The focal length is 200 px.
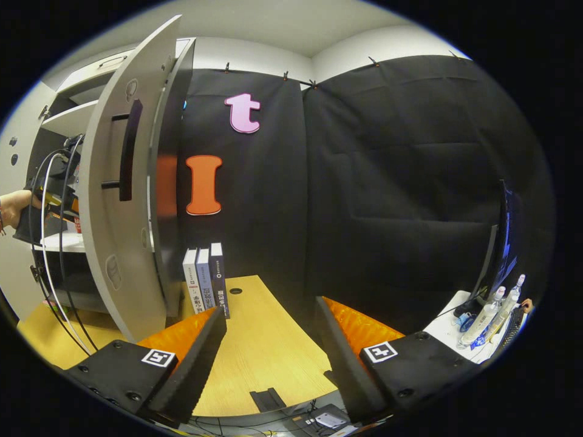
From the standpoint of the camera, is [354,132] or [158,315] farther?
[354,132]

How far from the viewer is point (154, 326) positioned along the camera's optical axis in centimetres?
22.5

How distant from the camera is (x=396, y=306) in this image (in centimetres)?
68.1

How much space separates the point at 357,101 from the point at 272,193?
685mm

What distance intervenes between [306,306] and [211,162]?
3.379 ft

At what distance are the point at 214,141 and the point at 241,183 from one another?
0.265 m

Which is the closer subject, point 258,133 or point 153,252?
point 153,252

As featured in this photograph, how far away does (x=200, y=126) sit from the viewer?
728 mm

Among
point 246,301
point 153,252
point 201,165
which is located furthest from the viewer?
point 201,165

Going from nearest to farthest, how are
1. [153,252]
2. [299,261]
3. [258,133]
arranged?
[153,252], [258,133], [299,261]

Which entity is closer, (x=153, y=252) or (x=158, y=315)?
(x=158, y=315)

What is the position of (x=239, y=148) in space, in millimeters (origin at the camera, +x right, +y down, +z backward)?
(-232, -373, -821)

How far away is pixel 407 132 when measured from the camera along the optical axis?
0.612 metres

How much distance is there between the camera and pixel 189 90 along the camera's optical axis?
0.674 m

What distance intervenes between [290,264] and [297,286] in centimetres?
16.6

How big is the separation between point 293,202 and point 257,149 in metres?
0.340

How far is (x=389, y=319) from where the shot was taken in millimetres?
693

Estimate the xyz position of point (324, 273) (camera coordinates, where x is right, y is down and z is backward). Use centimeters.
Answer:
(17.6, 31.7, -95.0)

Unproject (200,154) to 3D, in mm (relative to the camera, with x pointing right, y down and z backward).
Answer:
(-395, -329, -745)

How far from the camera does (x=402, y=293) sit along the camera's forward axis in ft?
2.204

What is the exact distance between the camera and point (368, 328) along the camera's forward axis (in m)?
0.092

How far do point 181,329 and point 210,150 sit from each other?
2.795 ft

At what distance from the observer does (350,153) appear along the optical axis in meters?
0.825
